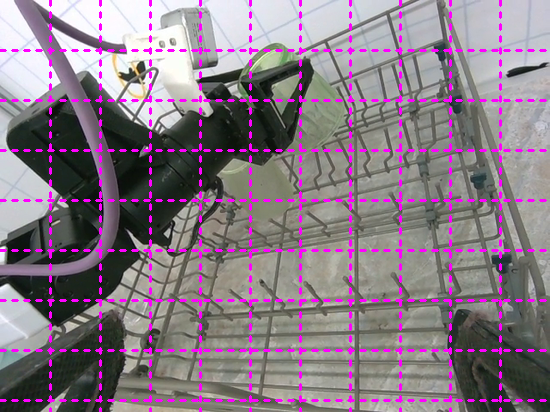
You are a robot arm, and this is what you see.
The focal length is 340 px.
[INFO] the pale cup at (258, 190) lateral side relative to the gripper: left
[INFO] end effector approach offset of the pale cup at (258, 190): 338 millimeters
